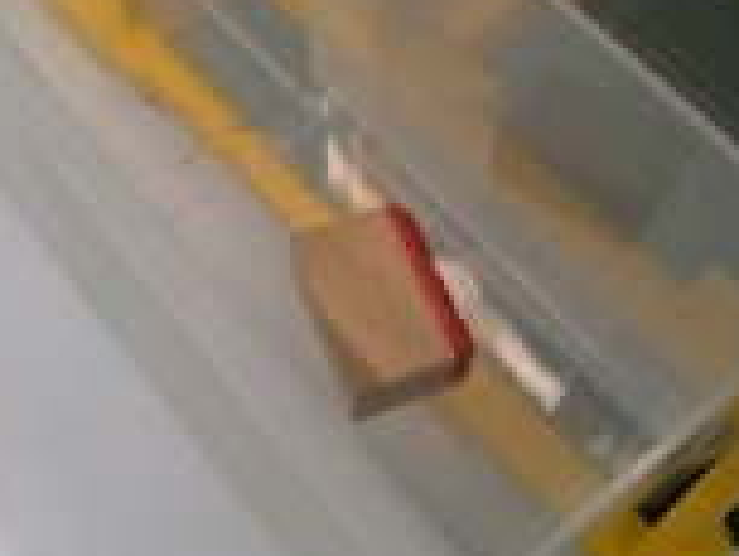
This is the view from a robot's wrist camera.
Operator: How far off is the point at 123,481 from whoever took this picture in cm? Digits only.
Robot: 32
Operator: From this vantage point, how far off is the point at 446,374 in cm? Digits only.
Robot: 20
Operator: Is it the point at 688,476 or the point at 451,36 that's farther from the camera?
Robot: point at 688,476
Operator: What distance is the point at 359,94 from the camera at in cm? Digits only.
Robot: 21
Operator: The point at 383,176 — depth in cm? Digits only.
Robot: 22
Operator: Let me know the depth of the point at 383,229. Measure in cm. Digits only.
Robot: 20
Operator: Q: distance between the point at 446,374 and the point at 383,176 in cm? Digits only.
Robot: 5
